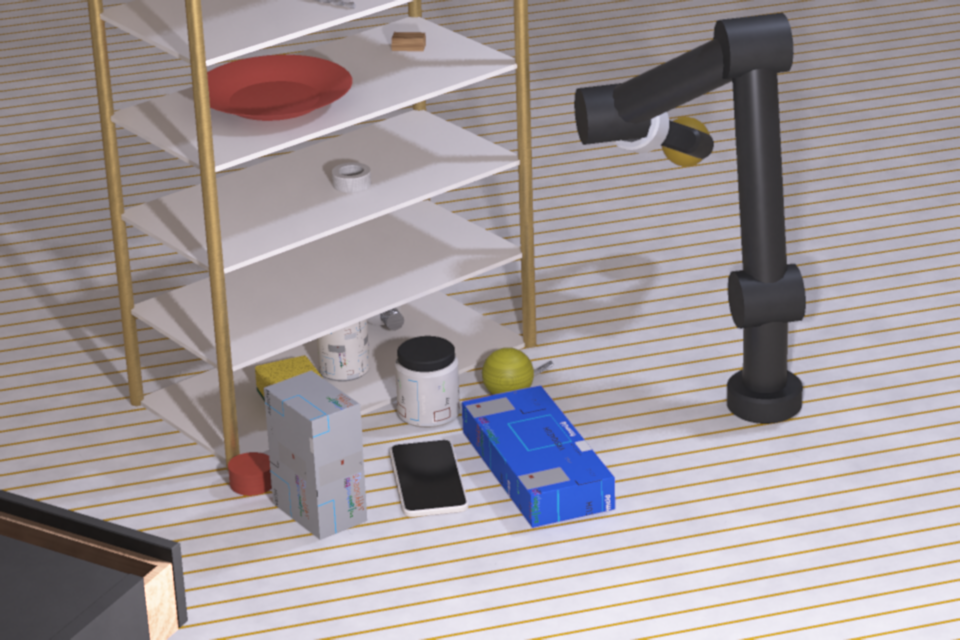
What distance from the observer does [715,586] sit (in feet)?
9.932

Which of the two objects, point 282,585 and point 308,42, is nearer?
point 282,585

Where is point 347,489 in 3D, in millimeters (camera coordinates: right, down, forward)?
(-155, 198, 3135)

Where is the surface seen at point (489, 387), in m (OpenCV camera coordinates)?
(0.012, 0.085, 3.395)

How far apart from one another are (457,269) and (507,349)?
128 mm

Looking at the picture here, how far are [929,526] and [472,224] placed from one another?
77.9 centimetres

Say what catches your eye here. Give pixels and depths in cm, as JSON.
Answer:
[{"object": "jar", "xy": [427, 381], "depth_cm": 332.5}, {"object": "cylinder", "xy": [250, 474], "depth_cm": 322.1}]

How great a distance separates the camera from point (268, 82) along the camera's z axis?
331.6cm

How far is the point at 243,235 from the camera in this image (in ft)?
10.657

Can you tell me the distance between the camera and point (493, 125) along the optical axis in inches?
164.75

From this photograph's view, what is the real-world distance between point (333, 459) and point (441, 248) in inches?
18.99

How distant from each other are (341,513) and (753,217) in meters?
0.616

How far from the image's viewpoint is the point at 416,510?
317.6 centimetres

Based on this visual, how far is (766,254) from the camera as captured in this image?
326.7cm

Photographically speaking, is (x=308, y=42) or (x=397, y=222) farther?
(x=308, y=42)

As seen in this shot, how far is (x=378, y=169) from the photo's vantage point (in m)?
3.405

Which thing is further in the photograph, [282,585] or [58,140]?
[58,140]

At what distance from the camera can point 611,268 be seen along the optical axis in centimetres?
373.6
